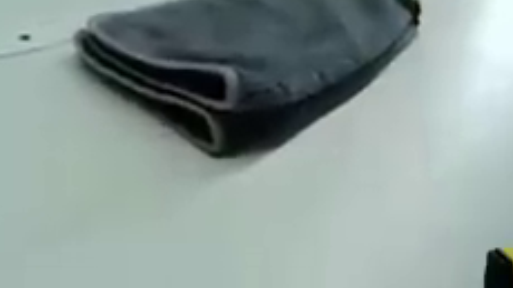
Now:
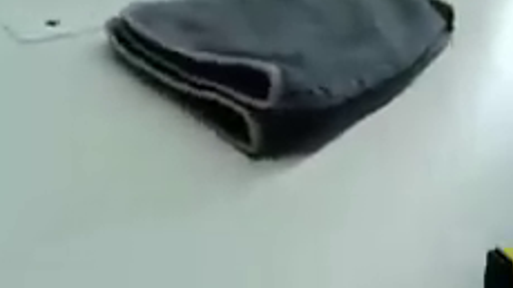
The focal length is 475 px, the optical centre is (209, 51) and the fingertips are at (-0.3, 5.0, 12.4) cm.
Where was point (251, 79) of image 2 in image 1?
[207, 82]
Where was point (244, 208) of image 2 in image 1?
[217, 208]
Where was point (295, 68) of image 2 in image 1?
[252, 70]
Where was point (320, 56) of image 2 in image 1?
[281, 56]
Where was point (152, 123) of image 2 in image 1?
[122, 130]
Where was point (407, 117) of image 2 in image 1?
[378, 110]
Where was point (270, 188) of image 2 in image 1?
[239, 186]
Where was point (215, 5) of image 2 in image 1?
[183, 12]
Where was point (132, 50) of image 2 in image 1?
[100, 60]
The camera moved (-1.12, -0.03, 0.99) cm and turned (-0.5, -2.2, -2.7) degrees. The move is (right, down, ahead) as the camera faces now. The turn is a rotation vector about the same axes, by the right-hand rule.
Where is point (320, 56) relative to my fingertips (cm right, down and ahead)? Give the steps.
Match in image 1: (281, 56)
Lens distortion: too large to triangulate
Depth by eye ≈ 29.7 cm
Right of the camera ≈ 7.1 cm
Down from the camera ≈ 0.3 cm
From the fingertips = (right, down, depth) - fingertips = (7.1, 0.3, 29.7) - (-0.3, 5.0, 12.4) = (7.4, -4.7, 17.3) cm
If I closed now, would that point be between the fingertips? no
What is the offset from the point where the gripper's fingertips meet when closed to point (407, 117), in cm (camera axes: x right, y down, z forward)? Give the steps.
Match in image 1: (378, 110)
Lens distortion: too large to triangulate
Depth by eye ≈ 30.8 cm
Right of the camera ≈ 13.8 cm
Down from the camera ≈ 4.5 cm
From the fingertips = (right, down, depth) - fingertips = (13.8, 4.5, 30.8) - (-0.3, 5.0, 12.4) = (14.1, -0.5, 18.4) cm
If I closed now, would that point be between the fingertips? no
